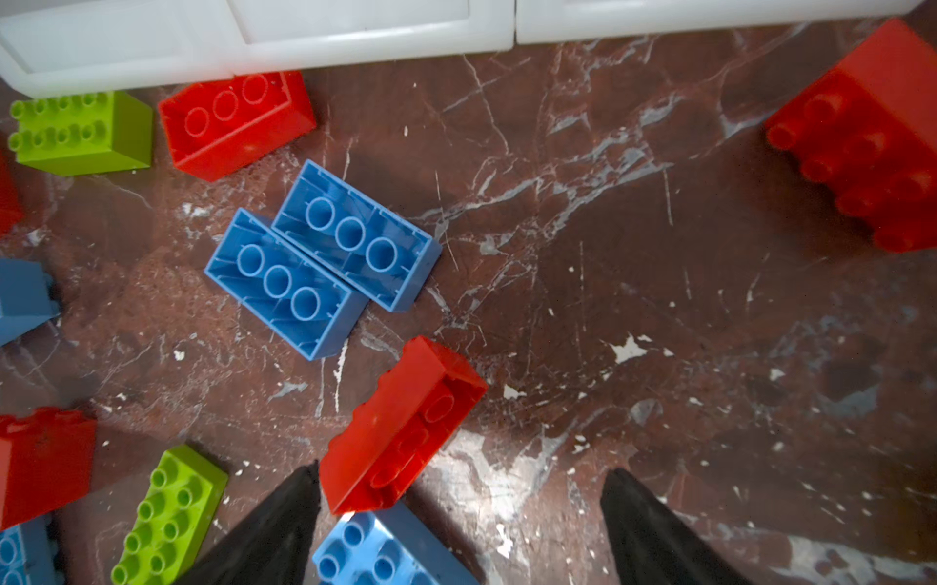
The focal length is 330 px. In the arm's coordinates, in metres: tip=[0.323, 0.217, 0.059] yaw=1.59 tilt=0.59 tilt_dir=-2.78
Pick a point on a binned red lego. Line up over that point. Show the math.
Binned red lego: at (424, 399)
Going straight down, the gripper lands at: (477, 429)
Offset right in the image ≈ -0.012 m
Offset up in the image ≈ 0.019 m
Image right, in the arm's axes = (cos(yaw), sin(yaw)) = (cos(1.59), sin(1.59)) = (-0.019, 1.000)
Image up, in the arm's axes = (-sin(yaw), cos(yaw)) = (-1.000, -0.019)
Move = offset right × image right + offset up × image up = -0.012 × (-0.019, 1.000) + 0.019 × (-1.000, -0.019) = (-0.019, -0.012) m
Target = tip + move = (0.323, 0.217) + (-0.019, -0.012) = (0.304, 0.205) m
Length of the move = √((-0.019)² + (-0.012)²) = 0.022 m
Already lined up (within 0.02 m)? 0.022 ≥ 0.02, so no
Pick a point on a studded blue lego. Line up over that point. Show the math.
Studded blue lego: at (339, 226)
Going straight down, the gripper lands at: (477, 429)
Offset right in the image ≈ -0.052 m
Offset up in the image ≈ 0.080 m
Image right, in the arm's axes = (cos(yaw), sin(yaw)) = (cos(1.59), sin(1.59)) = (-0.019, 1.000)
Image up, in the arm's axes = (-sin(yaw), cos(yaw)) = (-1.000, -0.019)
Move = offset right × image right + offset up × image up = -0.052 × (-0.019, 1.000) + 0.080 × (-1.000, -0.019) = (-0.079, -0.054) m
Target = tip + move = (0.323, 0.217) + (-0.079, -0.054) = (0.244, 0.163) m
Length of the move = √((-0.079)² + (-0.054)²) = 0.096 m
Already lined up (within 0.02 m)? 0.096 ≥ 0.02, so no
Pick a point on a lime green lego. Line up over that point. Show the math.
Lime green lego: at (164, 539)
Going straight down, the gripper lands at: (477, 429)
Offset right in the image ≈ -0.149 m
Offset up in the image ≈ -0.053 m
Image right, in the arm's axes = (cos(yaw), sin(yaw)) = (cos(1.59), sin(1.59)) = (-0.019, 1.000)
Image up, in the arm's axes = (-sin(yaw), cos(yaw)) = (-1.000, -0.019)
Move = offset right × image right + offset up × image up = -0.149 × (-0.019, 1.000) + (-0.053) × (-1.000, -0.019) = (0.056, -0.148) m
Target = tip + move = (0.323, 0.217) + (0.056, -0.148) = (0.379, 0.069) m
Length of the move = √(0.056² + (-0.148)²) = 0.158 m
Already lined up (within 0.02 m)? 0.158 ≥ 0.02, so no
